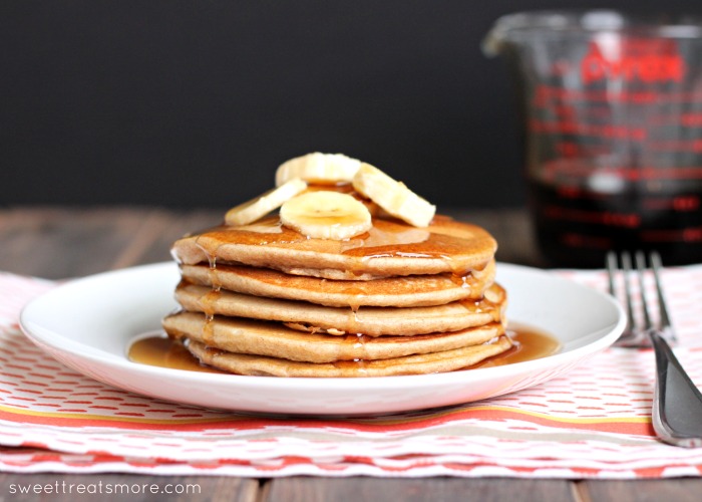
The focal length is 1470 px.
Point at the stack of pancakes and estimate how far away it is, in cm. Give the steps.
Location: (341, 298)
Opposite edges: (176, 295), (503, 298)
Apparent size = sqrt((503 - 176)^2 + (298 - 295)^2) = 327 px
Physical size: about 11.1 cm
Distance from the camera = focal length * physical size / apparent size = 1470 * 11.1 / 327 = 49.9 cm
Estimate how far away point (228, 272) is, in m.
0.501
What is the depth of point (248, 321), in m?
0.504
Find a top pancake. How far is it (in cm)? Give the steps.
Location: (350, 252)
Opposite edges: (172, 249), (494, 249)
Apparent size = 494 - 172 = 322 px
Physical size: about 10.9 cm
Distance from the camera = focal length * physical size / apparent size = 1470 * 10.9 / 322 = 49.8 cm
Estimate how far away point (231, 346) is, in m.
0.498
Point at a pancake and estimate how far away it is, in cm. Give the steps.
Location: (314, 342)
Opposite edges: (163, 327), (500, 333)
Apparent size = sqrt((500 - 163)^2 + (333 - 327)^2) = 337 px
Physical size: about 11.3 cm
Distance from the camera = focal length * physical size / apparent size = 1470 * 11.3 / 337 = 49.3 cm
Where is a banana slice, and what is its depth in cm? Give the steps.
Location: (326, 215)
Opposite edges: (280, 211), (370, 219)
Apparent size = sqrt((370 - 280)^2 + (219 - 211)^2) = 90 px
Physical size: about 3.2 cm
Distance from the camera = focal length * physical size / apparent size = 1470 * 3.2 / 90 = 52.3 cm
